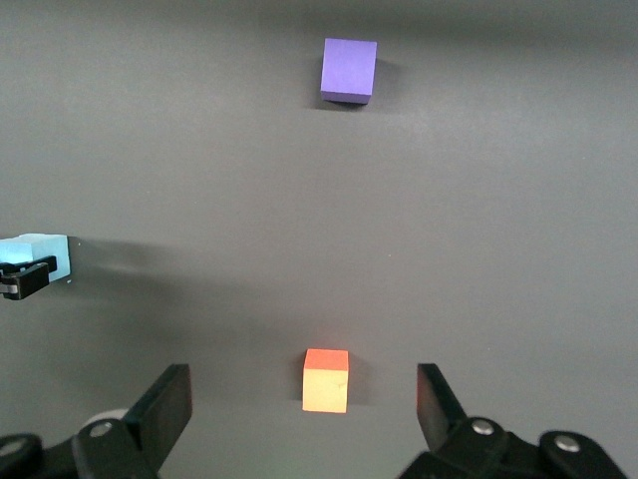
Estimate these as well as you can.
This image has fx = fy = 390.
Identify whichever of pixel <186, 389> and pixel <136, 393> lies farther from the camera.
Pixel <136, 393>.
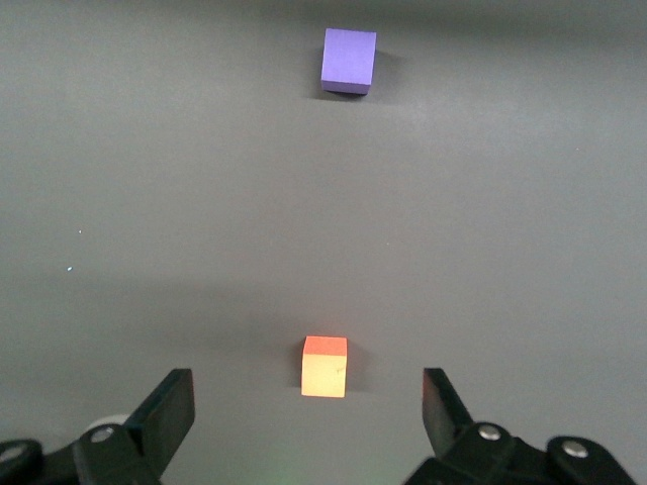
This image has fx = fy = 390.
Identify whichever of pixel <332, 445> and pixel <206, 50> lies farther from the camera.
Pixel <332, 445>.
